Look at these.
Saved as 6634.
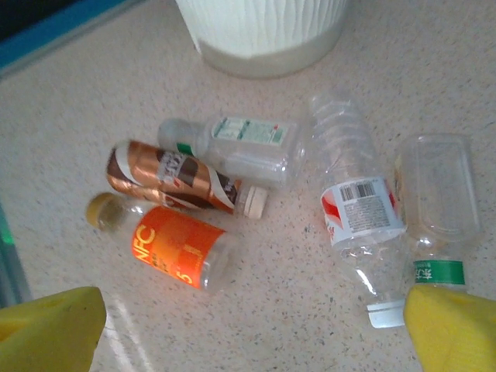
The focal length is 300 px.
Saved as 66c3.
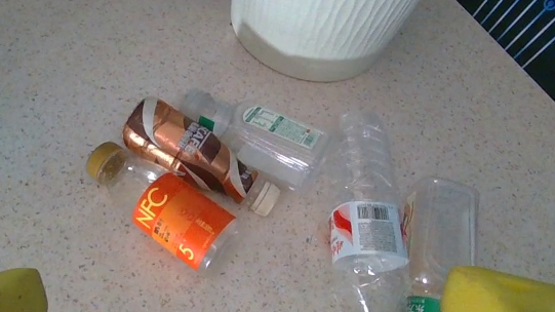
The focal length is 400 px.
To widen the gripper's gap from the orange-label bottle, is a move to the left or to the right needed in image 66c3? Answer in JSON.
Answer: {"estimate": "right"}
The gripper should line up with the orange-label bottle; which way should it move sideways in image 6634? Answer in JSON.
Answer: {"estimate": "left"}
